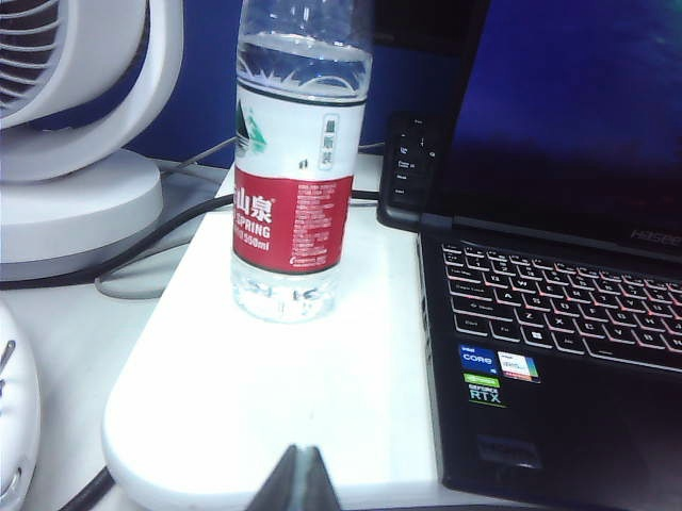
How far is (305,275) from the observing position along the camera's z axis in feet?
0.862

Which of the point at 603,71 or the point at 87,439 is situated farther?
the point at 603,71

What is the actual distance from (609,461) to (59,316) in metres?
0.329

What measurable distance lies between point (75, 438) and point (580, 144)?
356 millimetres

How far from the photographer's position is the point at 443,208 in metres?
0.370

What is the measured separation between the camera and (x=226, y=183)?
1.452 feet

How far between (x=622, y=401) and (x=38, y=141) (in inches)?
16.76

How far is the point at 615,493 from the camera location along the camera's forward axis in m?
0.184

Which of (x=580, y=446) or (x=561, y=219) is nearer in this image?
(x=580, y=446)

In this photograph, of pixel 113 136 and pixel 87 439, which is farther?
pixel 113 136

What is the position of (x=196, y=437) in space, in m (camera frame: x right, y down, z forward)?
(-0.064, 0.076, 0.204)

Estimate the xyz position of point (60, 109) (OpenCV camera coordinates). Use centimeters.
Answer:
(-19.8, -10.1, 33.2)

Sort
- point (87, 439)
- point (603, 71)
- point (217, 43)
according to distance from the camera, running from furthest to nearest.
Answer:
point (217, 43) > point (603, 71) > point (87, 439)

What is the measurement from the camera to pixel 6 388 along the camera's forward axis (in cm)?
20.2

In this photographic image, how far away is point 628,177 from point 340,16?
24.8cm

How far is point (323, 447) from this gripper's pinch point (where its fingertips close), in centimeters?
12.1

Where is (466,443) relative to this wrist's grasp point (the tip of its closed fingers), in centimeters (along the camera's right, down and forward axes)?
(5.6, 3.7, 9.9)

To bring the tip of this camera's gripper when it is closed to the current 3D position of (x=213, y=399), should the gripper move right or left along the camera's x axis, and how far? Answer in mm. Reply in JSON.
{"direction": "left", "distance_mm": 53}

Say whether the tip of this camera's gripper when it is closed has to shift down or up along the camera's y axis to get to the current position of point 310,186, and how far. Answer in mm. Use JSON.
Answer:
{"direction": "up", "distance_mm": 73}

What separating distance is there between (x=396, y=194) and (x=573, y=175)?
0.464 feet

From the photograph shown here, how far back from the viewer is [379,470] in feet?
0.653

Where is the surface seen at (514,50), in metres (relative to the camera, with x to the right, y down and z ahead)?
(0.103, -0.130, 0.305)

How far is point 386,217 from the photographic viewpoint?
41.7cm

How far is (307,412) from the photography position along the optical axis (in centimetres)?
22.4

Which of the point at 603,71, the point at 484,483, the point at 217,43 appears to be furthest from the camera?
the point at 217,43

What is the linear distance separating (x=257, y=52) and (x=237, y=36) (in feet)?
1.151

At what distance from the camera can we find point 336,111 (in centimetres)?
22.7
